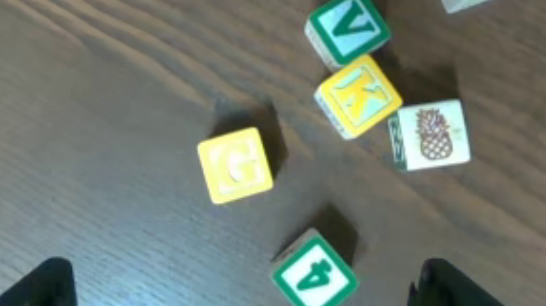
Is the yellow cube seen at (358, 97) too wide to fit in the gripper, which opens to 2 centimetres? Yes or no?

Yes

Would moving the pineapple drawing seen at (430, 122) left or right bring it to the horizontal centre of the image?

left

